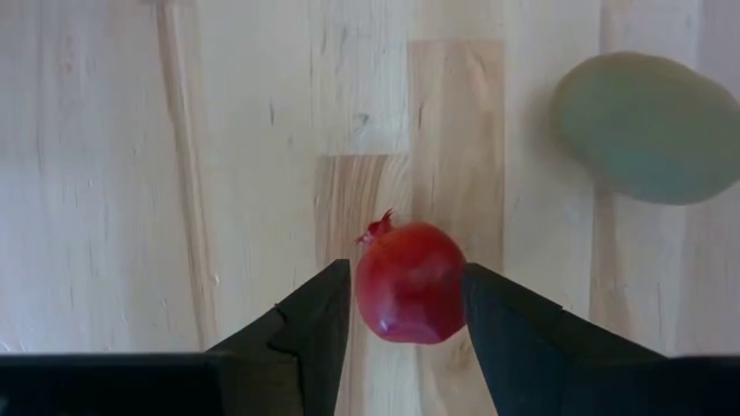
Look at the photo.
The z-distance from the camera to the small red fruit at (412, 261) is 0.133 meters.
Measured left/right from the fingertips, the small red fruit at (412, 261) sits 0.004 meters right.
